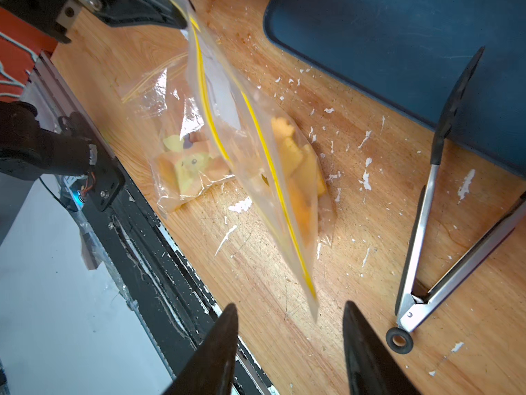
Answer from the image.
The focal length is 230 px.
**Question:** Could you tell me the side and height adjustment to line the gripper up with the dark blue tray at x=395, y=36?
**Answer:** Shift it 11.0 centimetres right and 10.8 centimetres up.

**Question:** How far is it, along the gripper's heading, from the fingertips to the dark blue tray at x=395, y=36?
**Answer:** Close to 22.4 centimetres.

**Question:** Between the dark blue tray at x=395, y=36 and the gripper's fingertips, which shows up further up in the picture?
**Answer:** In the picture, the dark blue tray at x=395, y=36 appears further up.

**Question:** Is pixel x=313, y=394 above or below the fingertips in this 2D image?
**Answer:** In the 2D image, pixel x=313, y=394 is below the fingertips.

